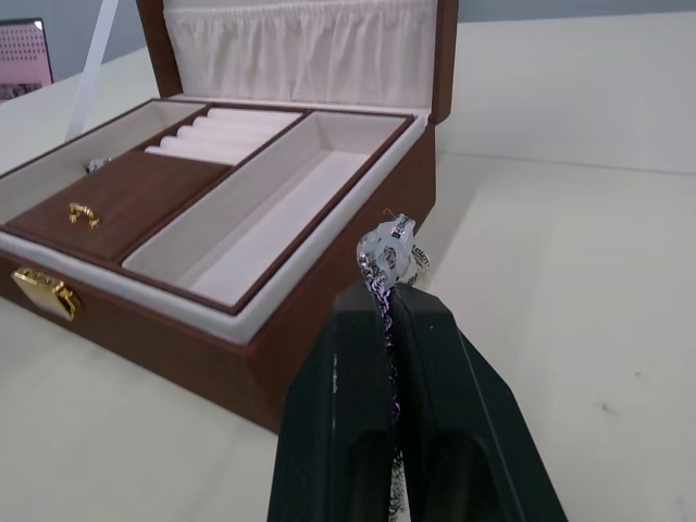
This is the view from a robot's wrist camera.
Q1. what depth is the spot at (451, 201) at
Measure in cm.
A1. ~27.0 centimeters

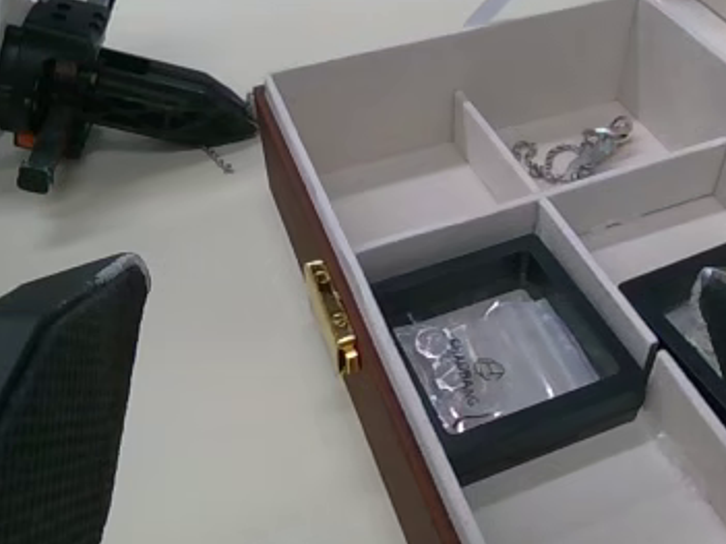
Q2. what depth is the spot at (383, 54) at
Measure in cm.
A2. ~30.6 centimeters

